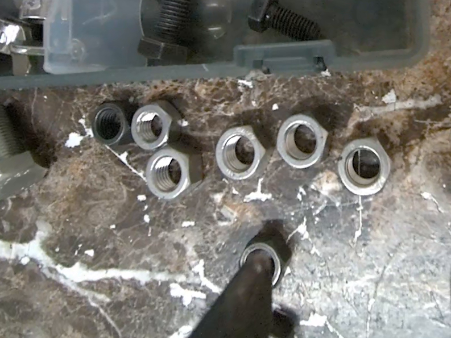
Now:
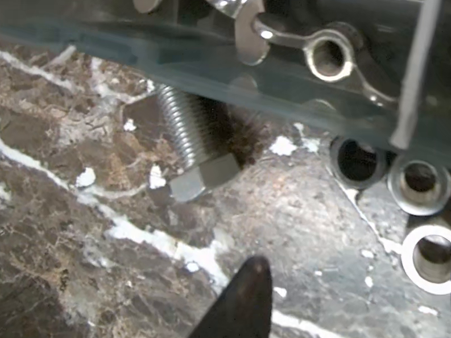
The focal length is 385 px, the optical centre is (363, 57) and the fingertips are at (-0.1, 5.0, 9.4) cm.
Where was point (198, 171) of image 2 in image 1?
out of view
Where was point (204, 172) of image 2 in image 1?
[2, 165]
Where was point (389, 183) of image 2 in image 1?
[133, 134]
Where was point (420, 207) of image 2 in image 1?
[154, 143]
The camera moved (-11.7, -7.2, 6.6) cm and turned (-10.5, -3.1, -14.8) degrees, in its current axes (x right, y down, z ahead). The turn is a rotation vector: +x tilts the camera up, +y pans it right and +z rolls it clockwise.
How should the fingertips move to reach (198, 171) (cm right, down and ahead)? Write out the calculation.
Same point in image 1: out of view, so can't triangulate
Depth by eye ≈ 14.0 cm
Right of the camera ≈ -6.0 cm
Down from the camera ≈ 3.9 cm
From the fingertips = (right, down, depth) - fingertips = (-6.0, 3.9, 14.0) - (-0.1, 5.0, 9.4) = (-5.9, -1.1, 4.6) cm
Between the fingers? no
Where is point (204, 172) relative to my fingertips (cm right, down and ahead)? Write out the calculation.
Same point in image 1: (2, 165)
Lens distortion: small
With the camera's turn undone = (2, 165) rotated by (10.5, 3.1, 14.8) degrees = (37, 3)
Shift in y = 3 - 172 = -169 px
Pixels from centre = 3 - 57 = -54 px
Depth = (focal length * move down - pixels from centre * move ahead) / shift = (385 * (-7.2) - (-54) * 6.6) / (-169) = (-2772 - (-356.4)) / (-169) = -2415.6 / (-169) = 14.3 cm
Right of the camera ≈ -5.9 cm
Down from the camera ≈ 4.0 cm
From the fingertips = (right, down, depth) - fingertips = (-5.9, 4.0, 14.3) - (-0.1, 5.0, 9.4) = (-5.8, -1.0, 4.9) cm
Between the fingers? no
